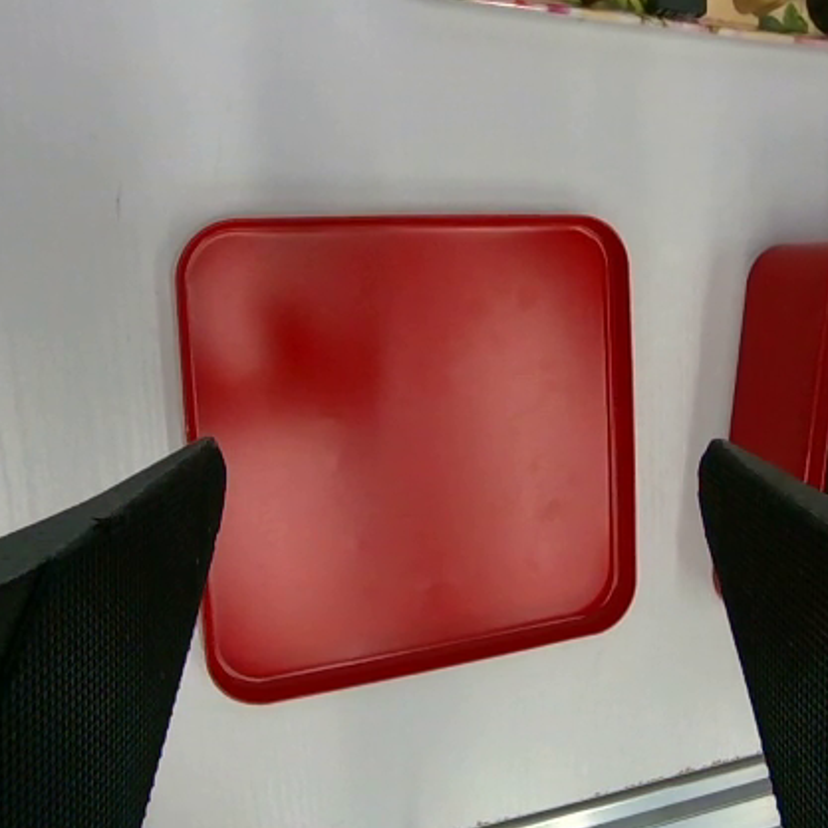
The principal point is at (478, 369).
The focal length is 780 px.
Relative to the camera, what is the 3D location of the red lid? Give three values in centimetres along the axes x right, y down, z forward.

(-2.9, 0.6, 31.8)

